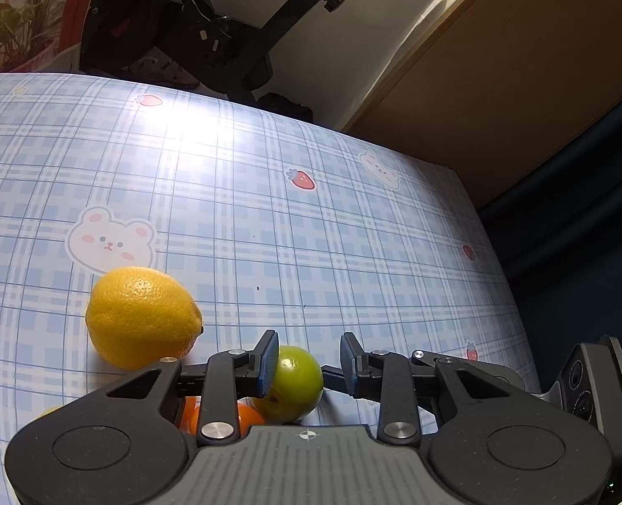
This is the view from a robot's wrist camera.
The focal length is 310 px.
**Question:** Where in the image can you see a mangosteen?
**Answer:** I don't see any mangosteen in this image.

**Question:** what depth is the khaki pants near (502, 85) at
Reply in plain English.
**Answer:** The camera can't see the khaki pants from here.

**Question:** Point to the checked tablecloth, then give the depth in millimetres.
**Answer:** (315, 242), 261 millimetres

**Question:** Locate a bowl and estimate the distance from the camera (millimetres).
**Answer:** I don't see any bowl in this image.

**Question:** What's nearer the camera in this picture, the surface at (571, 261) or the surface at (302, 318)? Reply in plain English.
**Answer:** The surface at (302, 318) is nearer.

